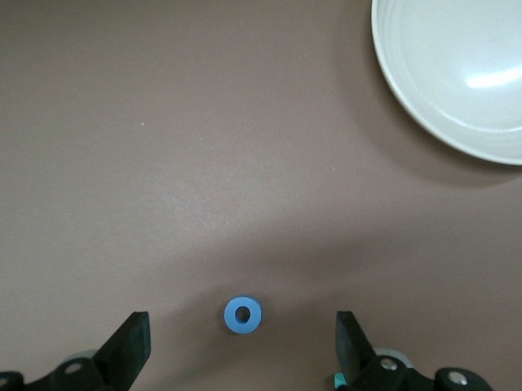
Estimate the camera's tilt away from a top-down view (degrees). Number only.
5
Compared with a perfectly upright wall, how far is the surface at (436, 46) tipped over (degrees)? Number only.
85
